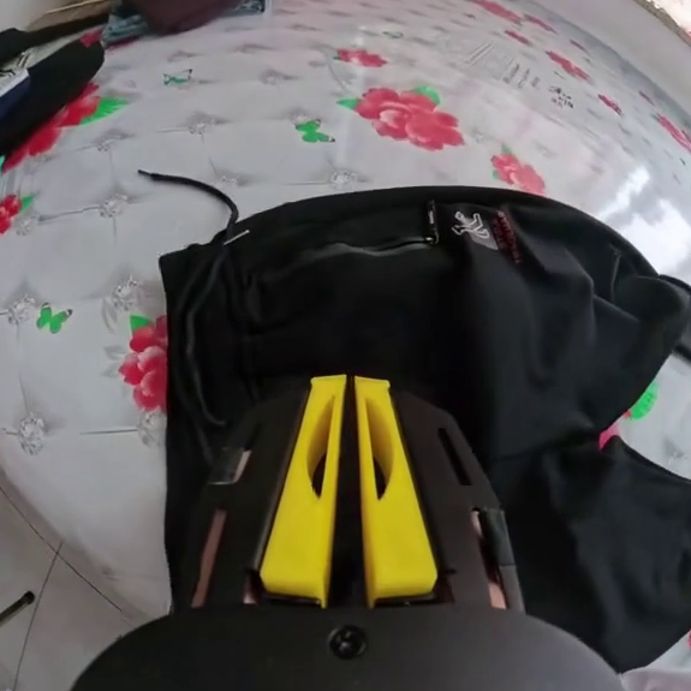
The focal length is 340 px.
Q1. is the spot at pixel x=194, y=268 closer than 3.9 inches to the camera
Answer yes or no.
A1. no

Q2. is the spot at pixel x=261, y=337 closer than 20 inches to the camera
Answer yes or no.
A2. yes

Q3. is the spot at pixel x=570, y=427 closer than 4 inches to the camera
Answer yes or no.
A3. no

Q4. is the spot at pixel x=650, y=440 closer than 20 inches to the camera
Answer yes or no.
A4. yes

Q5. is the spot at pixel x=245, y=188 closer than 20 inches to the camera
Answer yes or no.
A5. yes

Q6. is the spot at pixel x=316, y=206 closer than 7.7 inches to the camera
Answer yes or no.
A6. no

